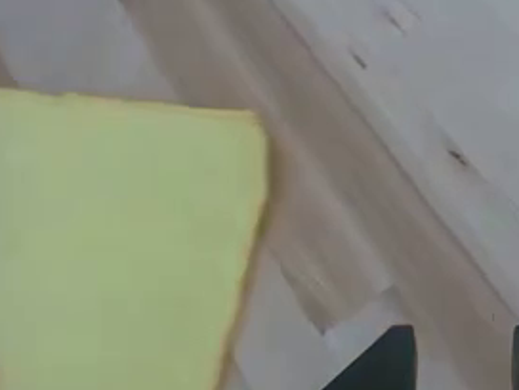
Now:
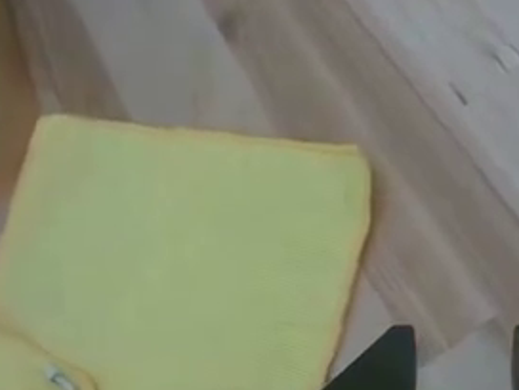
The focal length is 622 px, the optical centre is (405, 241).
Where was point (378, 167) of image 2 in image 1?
[276, 134]
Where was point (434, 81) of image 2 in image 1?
[332, 44]
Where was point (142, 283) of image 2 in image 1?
[32, 260]
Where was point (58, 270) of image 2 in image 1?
out of view
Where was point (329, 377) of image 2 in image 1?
[228, 350]
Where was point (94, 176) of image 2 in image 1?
out of view
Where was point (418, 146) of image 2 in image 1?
[317, 111]
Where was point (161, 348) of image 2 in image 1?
[54, 327]
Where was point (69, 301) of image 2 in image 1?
out of view
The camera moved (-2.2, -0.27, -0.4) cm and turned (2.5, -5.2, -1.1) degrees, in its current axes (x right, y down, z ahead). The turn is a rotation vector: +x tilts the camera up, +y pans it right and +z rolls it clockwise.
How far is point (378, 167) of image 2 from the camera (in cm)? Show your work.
In image 1: (276, 134)
Lens distortion: small
With the camera's turn undone = (276, 134) rotated by (-2.5, 5.2, 1.1) degrees = (336, 161)
Parallax in x = 336 − 378 = -42 px
Pixels from centre = 336 − 405 = -69 px
Depth = (focal length × move right − pixels from centre × move ahead) / parallax = (622 × (-2.2) − (-69) × (-0.4)) / (-42) = (-1368.4 − 27.6) / (-42) = -1396 / (-42) = 33.2 cm
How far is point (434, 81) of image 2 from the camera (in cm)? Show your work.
In image 1: (332, 44)
Lens distortion: small
With the camera's turn undone = (332, 44) rotated by (-2.5, 5.2, 1.1) degrees = (393, 74)
Parallax in x = 393 − 434 = -41 px
Pixels from centre = 393 − 405 = -12 px
Depth = (focal length × move right − pixels from centre × move ahead) / parallax = (622 × (-2.2) − (-12) × (-0.4)) / (-41) = (-1368.4 − 4.8) / (-41) = -1373.2 / (-41) = 33.5 cm
